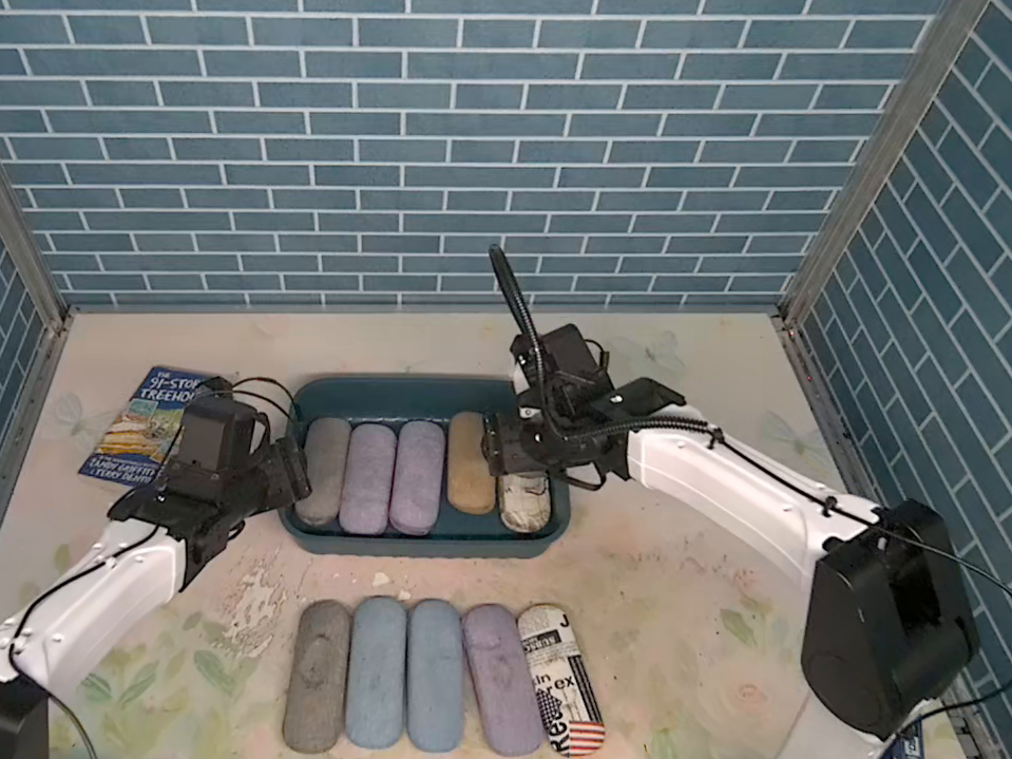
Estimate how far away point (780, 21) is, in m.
0.920
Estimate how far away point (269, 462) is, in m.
0.795
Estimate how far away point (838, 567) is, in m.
0.476
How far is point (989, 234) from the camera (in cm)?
86.8
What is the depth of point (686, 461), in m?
0.588
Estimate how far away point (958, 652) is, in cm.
49.9
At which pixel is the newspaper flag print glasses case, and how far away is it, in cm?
(564, 697), 82.8 cm
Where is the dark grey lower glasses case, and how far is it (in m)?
(316, 700), 0.824 m
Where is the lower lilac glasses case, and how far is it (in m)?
(511, 718), 0.811 m
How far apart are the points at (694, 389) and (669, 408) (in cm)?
55.4
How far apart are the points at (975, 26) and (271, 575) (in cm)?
104.2
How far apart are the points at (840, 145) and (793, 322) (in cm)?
32.3
